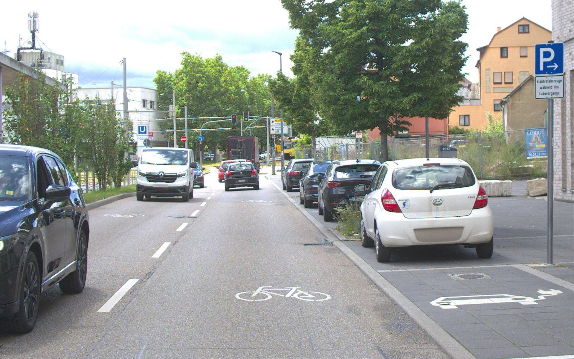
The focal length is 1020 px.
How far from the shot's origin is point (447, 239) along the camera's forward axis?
1452cm

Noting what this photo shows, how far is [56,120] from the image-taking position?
101 ft

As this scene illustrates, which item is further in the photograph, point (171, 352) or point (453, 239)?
point (453, 239)

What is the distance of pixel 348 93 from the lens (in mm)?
19472

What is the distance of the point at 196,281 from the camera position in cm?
1309

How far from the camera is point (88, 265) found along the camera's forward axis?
11.5 meters

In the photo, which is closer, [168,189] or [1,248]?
[1,248]

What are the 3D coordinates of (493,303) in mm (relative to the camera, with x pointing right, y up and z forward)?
(2183, -1331, 10758)

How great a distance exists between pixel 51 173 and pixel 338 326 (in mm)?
3556

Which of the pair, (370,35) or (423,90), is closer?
(370,35)

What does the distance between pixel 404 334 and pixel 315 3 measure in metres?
12.0

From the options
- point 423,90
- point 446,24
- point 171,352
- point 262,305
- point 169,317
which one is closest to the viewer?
point 171,352

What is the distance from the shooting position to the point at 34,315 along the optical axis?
9.02 m

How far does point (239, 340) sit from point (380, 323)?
1.65m

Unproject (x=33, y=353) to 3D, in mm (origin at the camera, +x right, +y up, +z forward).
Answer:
(-2000, -1403, 8157)

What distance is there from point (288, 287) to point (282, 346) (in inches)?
160

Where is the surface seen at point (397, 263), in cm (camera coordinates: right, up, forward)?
(166, -128, 1508)

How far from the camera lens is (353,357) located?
321 inches

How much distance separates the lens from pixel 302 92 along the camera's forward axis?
3858cm

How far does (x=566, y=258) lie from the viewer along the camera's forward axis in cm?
1482

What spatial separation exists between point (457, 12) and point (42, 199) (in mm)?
13056

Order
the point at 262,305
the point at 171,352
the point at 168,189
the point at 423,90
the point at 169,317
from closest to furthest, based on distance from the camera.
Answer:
the point at 171,352
the point at 169,317
the point at 262,305
the point at 423,90
the point at 168,189

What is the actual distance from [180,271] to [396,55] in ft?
22.8
